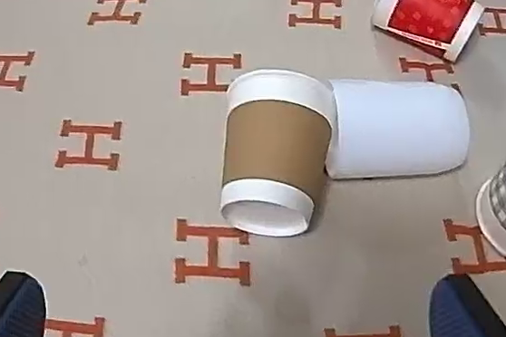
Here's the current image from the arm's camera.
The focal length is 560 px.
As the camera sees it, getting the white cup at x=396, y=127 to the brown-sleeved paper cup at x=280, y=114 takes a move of 74 mm to the left, 8 mm up and 10 mm back.
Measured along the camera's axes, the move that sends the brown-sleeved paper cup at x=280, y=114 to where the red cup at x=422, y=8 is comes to 119 mm to the right, 85 mm up and 83 mm forward.
